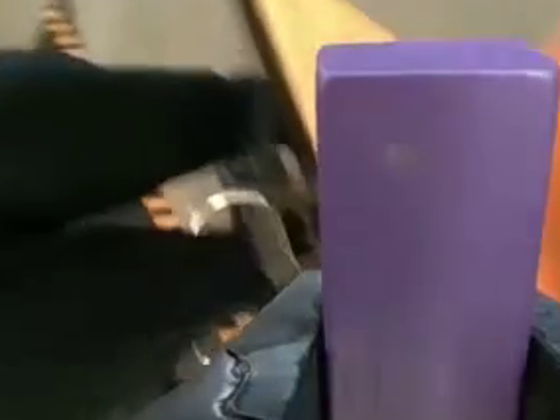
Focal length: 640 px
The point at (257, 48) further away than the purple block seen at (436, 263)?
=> Yes.
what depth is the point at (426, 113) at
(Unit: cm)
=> 6.8 cm.
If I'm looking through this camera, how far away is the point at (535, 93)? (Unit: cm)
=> 6.5 cm.
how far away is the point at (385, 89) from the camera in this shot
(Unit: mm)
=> 68 mm.
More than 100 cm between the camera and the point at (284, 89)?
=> No.
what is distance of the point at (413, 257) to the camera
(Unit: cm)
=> 7.4 cm.
